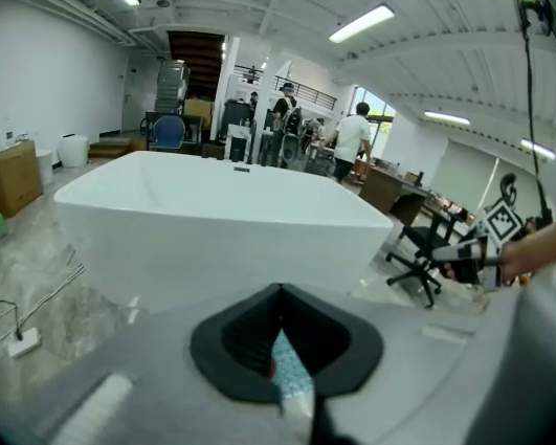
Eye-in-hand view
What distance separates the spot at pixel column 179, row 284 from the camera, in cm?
53.1 centimeters.
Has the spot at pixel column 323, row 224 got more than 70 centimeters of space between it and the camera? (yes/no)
No.
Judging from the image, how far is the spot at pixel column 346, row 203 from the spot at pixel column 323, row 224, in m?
0.569 meters.
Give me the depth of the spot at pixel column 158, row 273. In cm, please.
47.9 centimeters.
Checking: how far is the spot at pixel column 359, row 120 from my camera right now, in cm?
177.8 centimeters.
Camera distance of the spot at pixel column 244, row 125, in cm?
270.5 centimeters.
